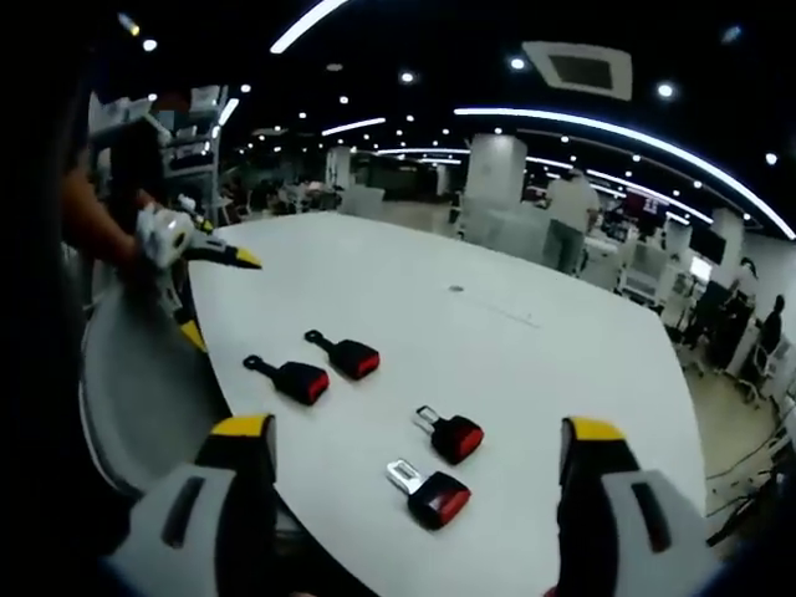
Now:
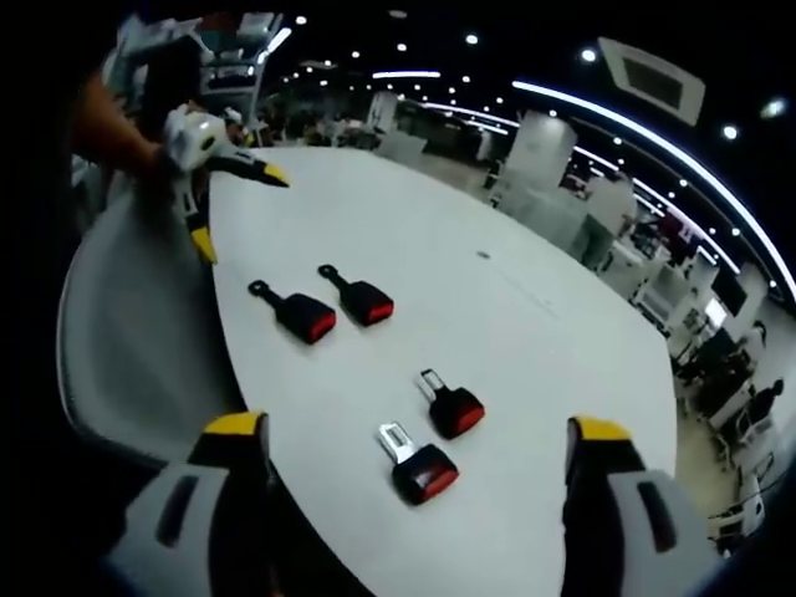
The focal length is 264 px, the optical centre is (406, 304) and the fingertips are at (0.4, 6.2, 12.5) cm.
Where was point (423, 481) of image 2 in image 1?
[437, 505]
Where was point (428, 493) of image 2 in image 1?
[444, 515]
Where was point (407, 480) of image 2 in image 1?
[421, 507]
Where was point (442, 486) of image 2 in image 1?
[457, 508]
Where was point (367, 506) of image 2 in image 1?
[389, 538]
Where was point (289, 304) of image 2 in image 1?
[283, 372]
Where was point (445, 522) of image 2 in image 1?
[467, 540]
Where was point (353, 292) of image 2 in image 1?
[340, 351]
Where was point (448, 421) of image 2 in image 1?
[450, 447]
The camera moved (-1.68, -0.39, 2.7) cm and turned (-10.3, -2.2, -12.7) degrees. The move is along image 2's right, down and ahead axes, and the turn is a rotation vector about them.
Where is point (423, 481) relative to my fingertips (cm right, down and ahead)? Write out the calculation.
In image 1: (437, 505)
Lens distortion: too large to triangulate
Depth ≈ 19.2 cm
Right of the camera ≈ 1.5 cm
Down from the camera ≈ 15.4 cm
Offset = (right, down, depth) - fingertips = (1.5, 15.4, 19.2) - (0.4, 6.2, 12.5) = (1.1, 9.2, 6.7) cm
Between the fingers? no
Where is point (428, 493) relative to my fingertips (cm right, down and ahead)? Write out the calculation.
In image 1: (444, 515)
Lens distortion: too large to triangulate
Depth ≈ 18.6 cm
Right of the camera ≈ 1.9 cm
Down from the camera ≈ 16.4 cm
Offset = (right, down, depth) - fingertips = (1.9, 16.4, 18.6) - (0.4, 6.2, 12.5) = (1.5, 10.2, 6.1) cm
Between the fingers? no
